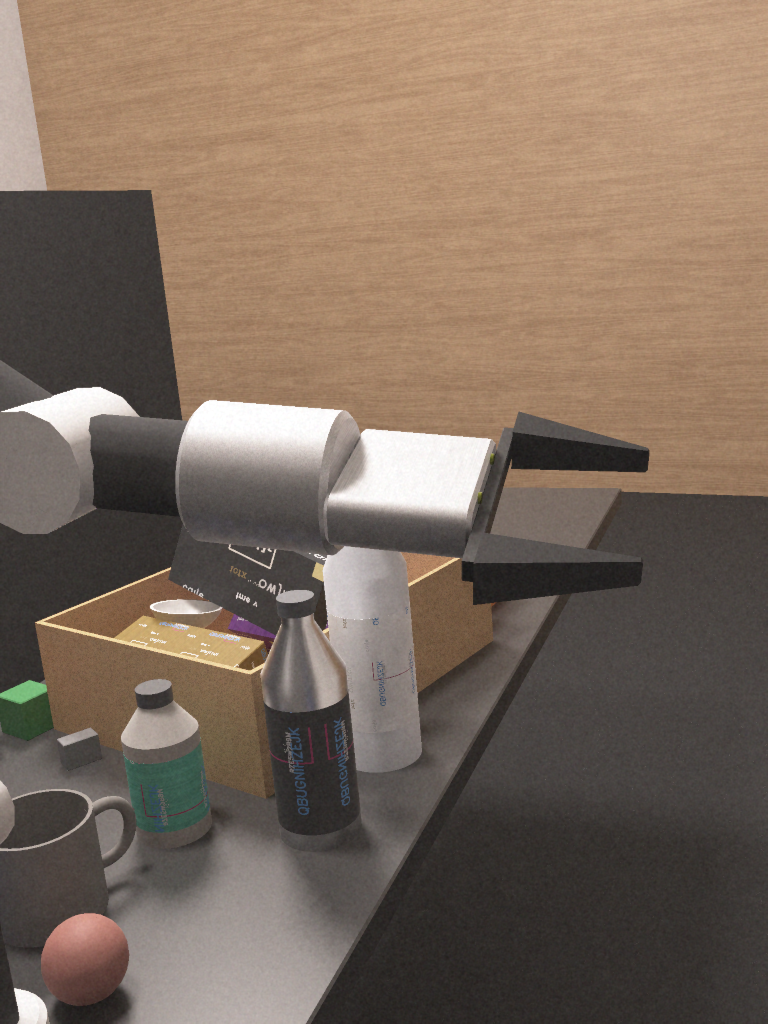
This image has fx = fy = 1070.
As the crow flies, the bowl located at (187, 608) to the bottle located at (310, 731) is 37.8 centimeters.
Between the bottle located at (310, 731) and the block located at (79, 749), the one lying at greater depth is the block.
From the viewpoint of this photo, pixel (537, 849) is 201.1 centimeters away.
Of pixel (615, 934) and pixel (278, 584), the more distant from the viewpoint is pixel (615, 934).
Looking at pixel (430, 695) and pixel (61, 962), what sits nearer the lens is pixel (61, 962).
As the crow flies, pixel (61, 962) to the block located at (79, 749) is 36.3 centimeters.
